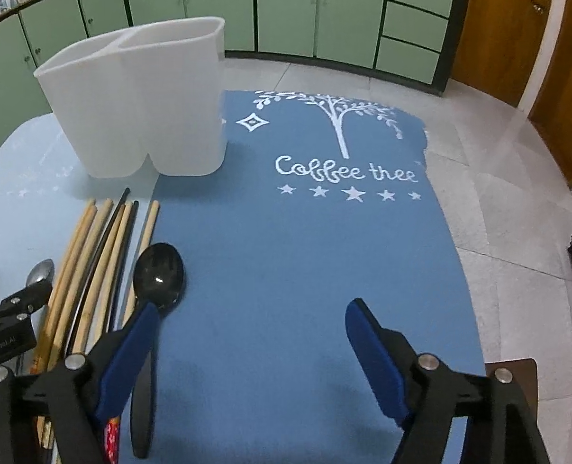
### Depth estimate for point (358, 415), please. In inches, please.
5.6 in

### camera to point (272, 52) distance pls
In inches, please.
61.9 in

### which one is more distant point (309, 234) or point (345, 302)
point (309, 234)

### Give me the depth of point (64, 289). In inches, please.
6.5 in

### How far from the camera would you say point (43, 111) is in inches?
40.9 in

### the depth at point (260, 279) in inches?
7.5 in

